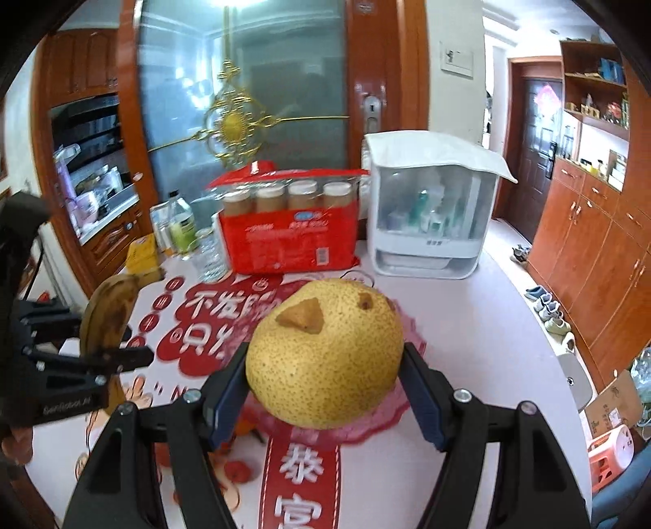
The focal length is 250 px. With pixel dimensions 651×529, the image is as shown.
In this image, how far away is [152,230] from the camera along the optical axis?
687 millimetres

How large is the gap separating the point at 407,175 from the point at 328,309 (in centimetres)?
39.6

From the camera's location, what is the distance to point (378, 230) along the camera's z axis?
467mm

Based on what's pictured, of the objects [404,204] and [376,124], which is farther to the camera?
[376,124]

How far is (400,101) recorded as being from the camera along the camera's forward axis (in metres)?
0.443

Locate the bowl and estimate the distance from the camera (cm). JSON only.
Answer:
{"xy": [366, 423], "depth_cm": 24.5}

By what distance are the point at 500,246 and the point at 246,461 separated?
8.703 feet

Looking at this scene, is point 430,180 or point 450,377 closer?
point 450,377

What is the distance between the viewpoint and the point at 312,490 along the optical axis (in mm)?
221

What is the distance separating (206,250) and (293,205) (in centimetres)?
25.1

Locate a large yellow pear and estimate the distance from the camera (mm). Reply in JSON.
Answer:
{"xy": [325, 354], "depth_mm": 82}

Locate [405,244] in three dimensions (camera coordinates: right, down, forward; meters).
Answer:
(0.152, -0.069, 0.464)

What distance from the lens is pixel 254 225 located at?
474 millimetres

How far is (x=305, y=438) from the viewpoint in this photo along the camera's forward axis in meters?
0.280

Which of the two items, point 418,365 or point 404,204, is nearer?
point 418,365

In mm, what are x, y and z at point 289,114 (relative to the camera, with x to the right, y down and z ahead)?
(-90, -407, 511)

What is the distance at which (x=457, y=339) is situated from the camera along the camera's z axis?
39.3 cm

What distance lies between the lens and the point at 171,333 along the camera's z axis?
42.2cm

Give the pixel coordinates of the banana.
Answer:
[108, 318]

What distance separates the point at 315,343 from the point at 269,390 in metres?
0.024
